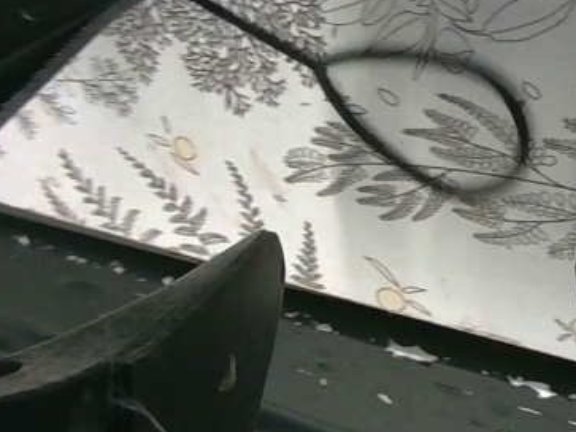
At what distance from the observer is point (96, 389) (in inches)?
3.01

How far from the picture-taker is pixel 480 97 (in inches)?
5.60

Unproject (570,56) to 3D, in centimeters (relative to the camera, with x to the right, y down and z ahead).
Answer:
(5.5, -3.1, 12.6)

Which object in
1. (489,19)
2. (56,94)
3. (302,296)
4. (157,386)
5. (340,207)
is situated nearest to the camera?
(157,386)

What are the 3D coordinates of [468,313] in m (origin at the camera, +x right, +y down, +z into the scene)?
(0.046, 0.025, 0.172)

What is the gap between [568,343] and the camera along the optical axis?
0.158m

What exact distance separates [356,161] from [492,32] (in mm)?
50

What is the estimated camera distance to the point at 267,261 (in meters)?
0.140

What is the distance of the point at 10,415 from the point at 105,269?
0.200 m

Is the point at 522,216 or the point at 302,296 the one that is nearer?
the point at 522,216

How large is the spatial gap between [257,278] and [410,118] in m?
0.053

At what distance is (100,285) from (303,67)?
13.4cm

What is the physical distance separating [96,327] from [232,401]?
29 mm

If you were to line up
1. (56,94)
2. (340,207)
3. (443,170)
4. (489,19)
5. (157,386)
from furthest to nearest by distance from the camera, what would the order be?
(56,94)
(340,207)
(443,170)
(489,19)
(157,386)

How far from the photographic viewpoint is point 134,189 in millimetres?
229

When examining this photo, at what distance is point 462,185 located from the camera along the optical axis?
0.509ft

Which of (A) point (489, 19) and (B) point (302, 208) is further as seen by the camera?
(B) point (302, 208)

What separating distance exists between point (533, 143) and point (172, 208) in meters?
0.120

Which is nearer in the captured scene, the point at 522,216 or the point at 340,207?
the point at 522,216

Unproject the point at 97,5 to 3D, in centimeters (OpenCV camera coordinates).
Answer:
(-4.1, -4.7, 16.0)

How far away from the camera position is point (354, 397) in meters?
0.212

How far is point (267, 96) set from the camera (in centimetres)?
17.8

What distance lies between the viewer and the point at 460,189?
0.513 ft
